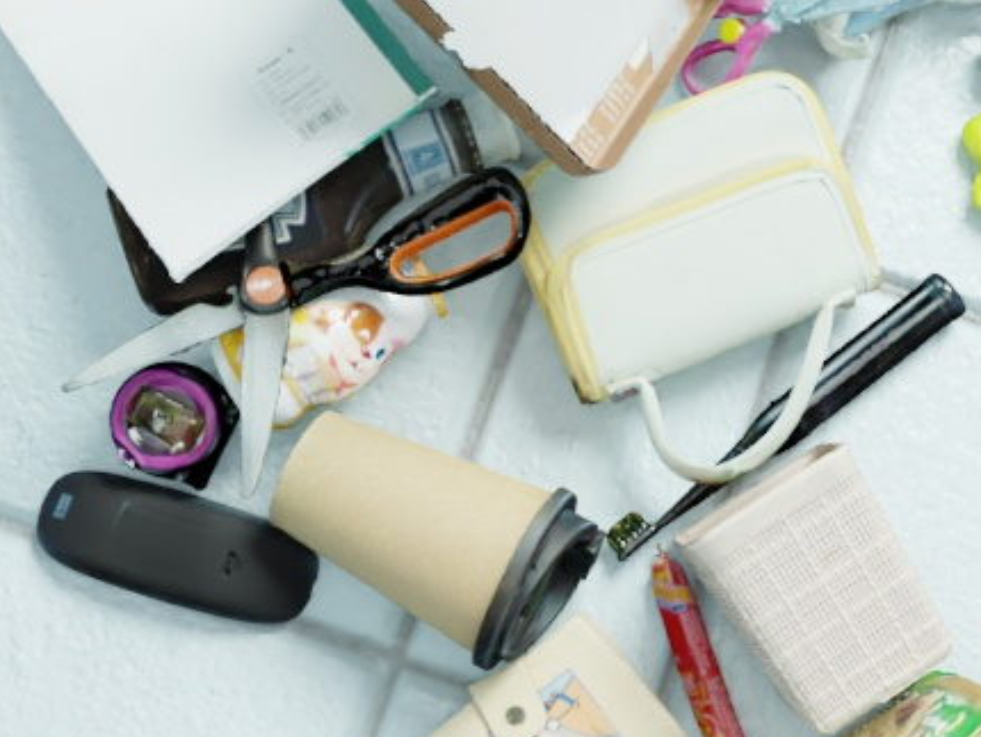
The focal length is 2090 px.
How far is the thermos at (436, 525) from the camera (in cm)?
98.5
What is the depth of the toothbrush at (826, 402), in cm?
103.3
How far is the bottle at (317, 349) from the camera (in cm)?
100.1
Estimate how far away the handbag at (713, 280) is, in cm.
101.3
